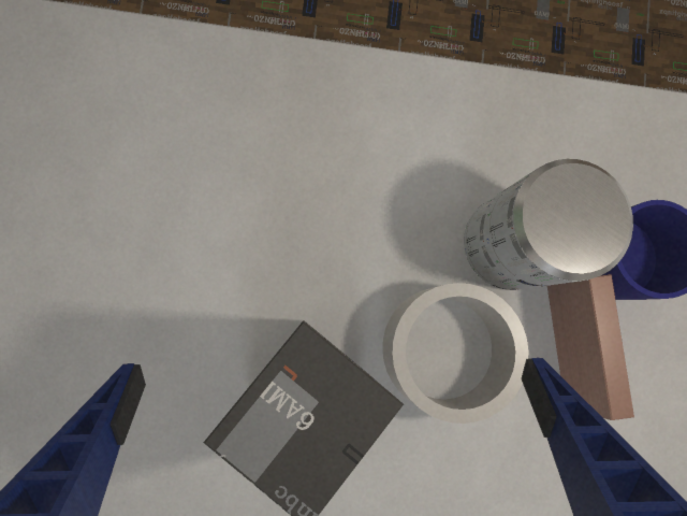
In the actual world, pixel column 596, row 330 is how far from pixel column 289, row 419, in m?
roughly 0.233 metres
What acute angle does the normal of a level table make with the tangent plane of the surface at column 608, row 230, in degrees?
roughly 90 degrees
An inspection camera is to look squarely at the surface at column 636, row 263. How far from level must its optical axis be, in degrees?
roughly 90 degrees
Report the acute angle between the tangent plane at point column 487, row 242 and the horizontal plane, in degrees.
roughly 90 degrees
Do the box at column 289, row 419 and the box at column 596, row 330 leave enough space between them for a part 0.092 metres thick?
yep
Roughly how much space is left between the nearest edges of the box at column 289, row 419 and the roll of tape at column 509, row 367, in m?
roughly 0.018 metres
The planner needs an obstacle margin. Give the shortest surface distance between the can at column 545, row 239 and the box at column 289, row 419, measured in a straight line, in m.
roughly 0.114 metres
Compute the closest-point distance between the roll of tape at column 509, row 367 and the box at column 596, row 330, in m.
roughly 0.041 metres
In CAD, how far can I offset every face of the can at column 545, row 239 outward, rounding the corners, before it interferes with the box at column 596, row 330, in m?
roughly 0.006 metres
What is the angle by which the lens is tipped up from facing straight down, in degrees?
roughly 8 degrees
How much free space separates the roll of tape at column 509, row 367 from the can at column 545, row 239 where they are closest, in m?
roughly 0.014 metres
